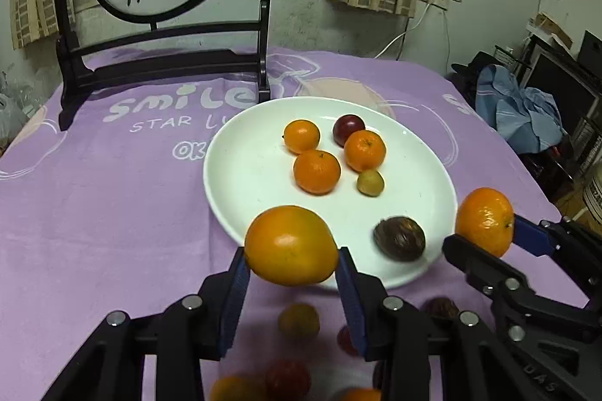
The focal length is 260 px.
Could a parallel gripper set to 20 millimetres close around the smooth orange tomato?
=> no
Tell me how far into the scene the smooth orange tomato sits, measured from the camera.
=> 100 millimetres
